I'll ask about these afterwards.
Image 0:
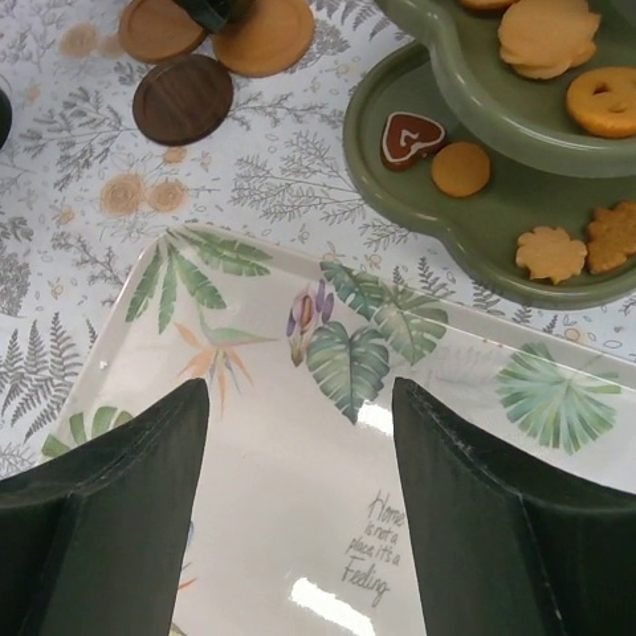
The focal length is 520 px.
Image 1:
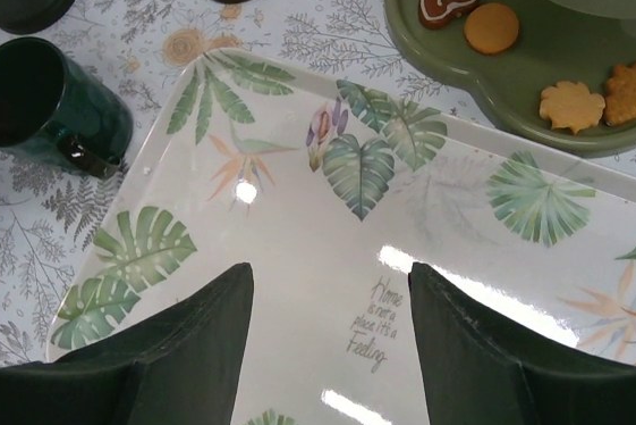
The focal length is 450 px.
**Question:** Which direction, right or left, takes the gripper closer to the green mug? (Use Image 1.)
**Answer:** left

